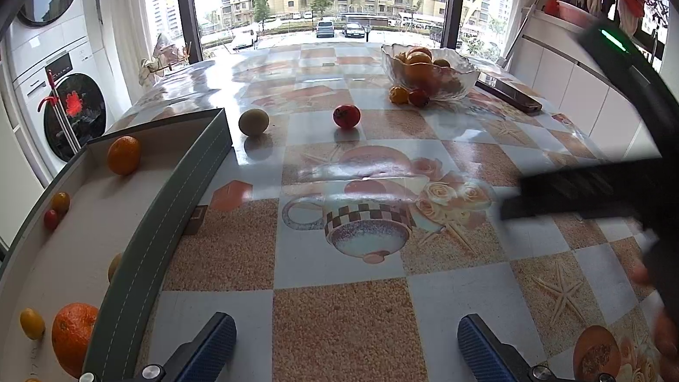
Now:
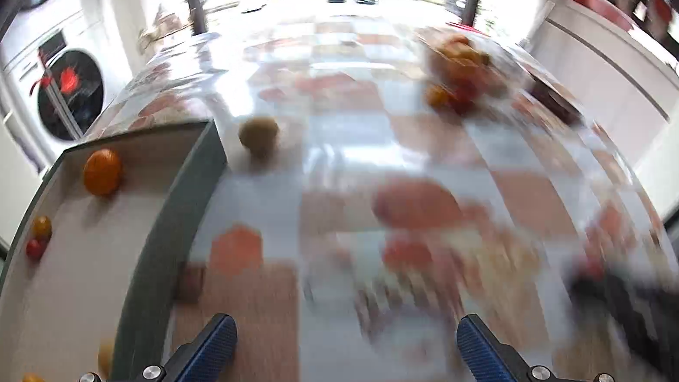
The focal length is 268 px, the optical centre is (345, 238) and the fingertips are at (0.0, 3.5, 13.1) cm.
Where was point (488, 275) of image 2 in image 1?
[438, 205]
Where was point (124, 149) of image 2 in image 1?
[143, 139]
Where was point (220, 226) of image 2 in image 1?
[219, 184]
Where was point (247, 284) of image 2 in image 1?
[238, 216]
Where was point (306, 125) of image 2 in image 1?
[290, 119]
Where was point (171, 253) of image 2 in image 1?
[179, 201]
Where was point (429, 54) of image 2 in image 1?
[391, 63]
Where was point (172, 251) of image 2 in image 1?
[179, 200]
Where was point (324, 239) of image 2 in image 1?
[300, 185]
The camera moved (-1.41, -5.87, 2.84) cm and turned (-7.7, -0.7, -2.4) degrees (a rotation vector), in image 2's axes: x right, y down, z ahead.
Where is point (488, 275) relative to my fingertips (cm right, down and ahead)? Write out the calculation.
Same point in image 1: (438, 205)
Lens distortion: large, but it mostly cancels out here
Corrected for the turn = (438, 205) rotated by (7.7, 0.7, 2.4) degrees = (446, 172)
Shift in y = 172 - 275 = -103 px
Pixels from centre = 172 - 238 = -66 px
Depth = (focal length * move down - pixels from centre * move ahead) / shift = (268 * (-5.87) - (-66) * 2.84) / (-103) = (-1573.16 - (-187.44)) / (-103) = -1385.72 / (-103) = 13.5 cm
Right of the camera ~ 8.1 cm
Down from the camera ~ 2.0 cm
Offset = (right, down, depth) - fingertips = (8.1, 2.0, 13.5) - (0.0, 3.5, 13.1) = (8.1, -1.5, 0.4) cm
Would closing now pinch that exact spot? no
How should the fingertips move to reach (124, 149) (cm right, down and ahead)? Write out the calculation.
Same point in image 1: (143, 139)
Lens distortion: too large to triangulate
Depth by eye ~ 14.9 cm
Right of the camera ~ -17.5 cm
Down from the camera ~ -7.0 cm
Offset = (right, down, depth) - fingertips = (-17.5, -7.0, 14.9) - (0.0, 3.5, 13.1) = (-17.5, -10.5, 1.8) cm
Would closing now pinch that exact spot? no
